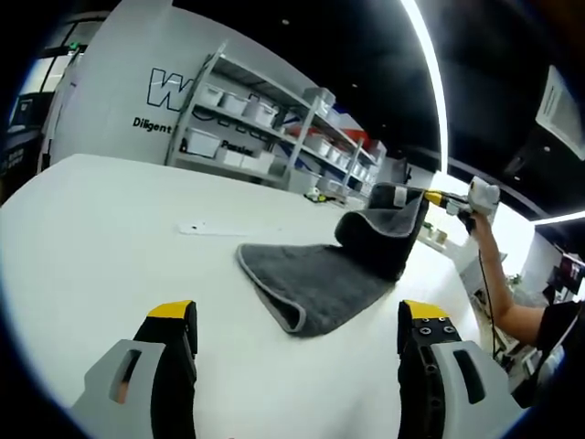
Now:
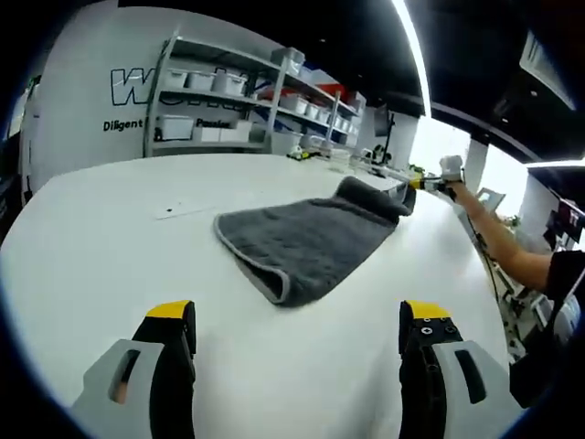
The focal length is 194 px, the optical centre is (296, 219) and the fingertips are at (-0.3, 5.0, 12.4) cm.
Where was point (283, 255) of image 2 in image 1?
[298, 291]
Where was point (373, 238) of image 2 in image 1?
[375, 289]
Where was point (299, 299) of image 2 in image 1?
[310, 332]
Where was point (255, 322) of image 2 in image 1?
[266, 348]
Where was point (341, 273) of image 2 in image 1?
[346, 315]
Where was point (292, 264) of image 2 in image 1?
[306, 301]
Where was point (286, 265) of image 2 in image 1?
[301, 301]
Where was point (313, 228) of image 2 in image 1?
[326, 272]
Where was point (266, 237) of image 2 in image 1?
[284, 273]
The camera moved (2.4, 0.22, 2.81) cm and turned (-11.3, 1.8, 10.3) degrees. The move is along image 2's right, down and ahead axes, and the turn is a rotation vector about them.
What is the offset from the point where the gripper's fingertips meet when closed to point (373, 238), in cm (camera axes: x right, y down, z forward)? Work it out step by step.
Match in image 1: (375, 289)
Lens distortion: too large to triangulate
Depth by eye ≈ 34.1 cm
Right of the camera ≈ 14.4 cm
Down from the camera ≈ 3.6 cm
From the fingertips = (right, down, depth) − fingertips = (14.4, 3.6, 34.1) − (-0.3, 5.0, 12.4) = (14.7, -1.4, 21.7) cm
Would the fingertips close on that exact spot? no
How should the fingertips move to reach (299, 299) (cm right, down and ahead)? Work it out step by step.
Match in image 1: (310, 332)
Lens distortion: too large to triangulate
Depth by eye ≈ 17.8 cm
Right of the camera ≈ 0.3 cm
Down from the camera ≈ 7.8 cm
From the fingertips = (right, down, depth) − fingertips = (0.3, 7.8, 17.8) − (-0.3, 5.0, 12.4) = (0.6, 2.8, 5.4) cm
Would the fingertips close on that exact spot? no
